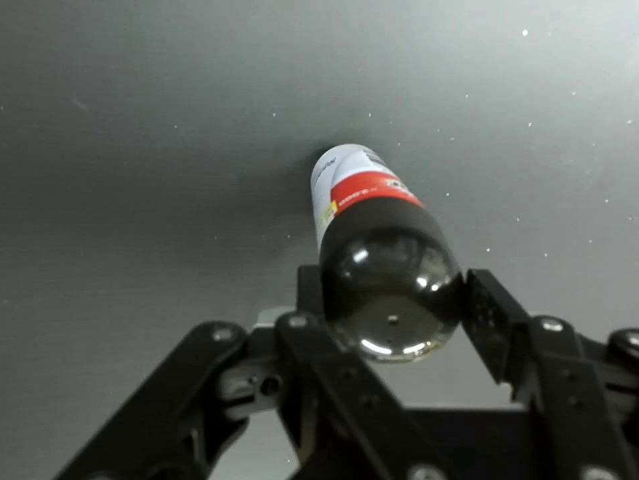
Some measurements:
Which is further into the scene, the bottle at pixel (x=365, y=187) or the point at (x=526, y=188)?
I think the point at (x=526, y=188).

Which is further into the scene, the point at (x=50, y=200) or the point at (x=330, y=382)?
I think the point at (x=50, y=200).

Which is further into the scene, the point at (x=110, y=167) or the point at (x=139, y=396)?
I think the point at (x=110, y=167).

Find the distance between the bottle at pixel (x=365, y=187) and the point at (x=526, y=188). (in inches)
Straight line: 7.8 inches.

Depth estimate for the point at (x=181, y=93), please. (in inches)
That's 12.8 inches.

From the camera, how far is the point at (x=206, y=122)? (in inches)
That's 13.1 inches.

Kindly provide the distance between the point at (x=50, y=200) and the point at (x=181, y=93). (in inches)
approx 4.9 inches

